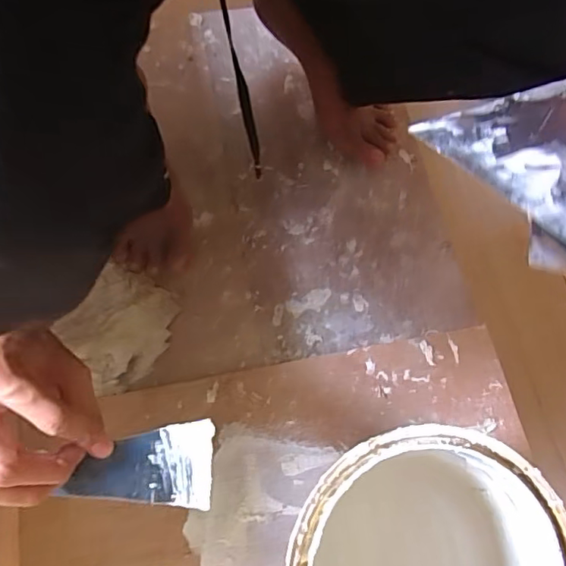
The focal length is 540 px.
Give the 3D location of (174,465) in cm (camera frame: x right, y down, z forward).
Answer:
(-6.4, 11.7, 35.8)

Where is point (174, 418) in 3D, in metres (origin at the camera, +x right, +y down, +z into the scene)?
(-0.096, 0.131, 0.539)

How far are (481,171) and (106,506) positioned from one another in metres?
0.43

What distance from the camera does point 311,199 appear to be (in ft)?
2.14

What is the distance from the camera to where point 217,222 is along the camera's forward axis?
2.087 feet

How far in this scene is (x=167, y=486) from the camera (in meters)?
0.36

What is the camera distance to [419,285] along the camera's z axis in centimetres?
58.6

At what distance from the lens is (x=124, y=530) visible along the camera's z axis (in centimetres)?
48.0

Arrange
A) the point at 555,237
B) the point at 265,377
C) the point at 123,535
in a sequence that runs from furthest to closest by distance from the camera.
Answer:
1. the point at 265,377
2. the point at 123,535
3. the point at 555,237

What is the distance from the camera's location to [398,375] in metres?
0.53

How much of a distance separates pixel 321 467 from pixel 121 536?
17.4 centimetres

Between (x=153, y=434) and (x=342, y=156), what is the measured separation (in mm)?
425

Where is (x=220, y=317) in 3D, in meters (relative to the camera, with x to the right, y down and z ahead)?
(-0.058, 0.039, 0.589)

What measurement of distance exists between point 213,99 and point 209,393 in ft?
1.24

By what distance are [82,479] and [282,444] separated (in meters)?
0.20

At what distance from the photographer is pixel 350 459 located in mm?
306

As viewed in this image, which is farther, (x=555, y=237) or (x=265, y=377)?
(x=265, y=377)

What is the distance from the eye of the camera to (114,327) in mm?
565

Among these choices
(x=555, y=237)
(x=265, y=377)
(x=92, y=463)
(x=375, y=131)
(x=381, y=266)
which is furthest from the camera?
(x=375, y=131)

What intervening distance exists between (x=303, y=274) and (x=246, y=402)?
0.16m

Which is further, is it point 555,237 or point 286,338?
point 286,338

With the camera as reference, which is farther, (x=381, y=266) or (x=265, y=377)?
(x=381, y=266)

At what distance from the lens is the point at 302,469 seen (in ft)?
1.62
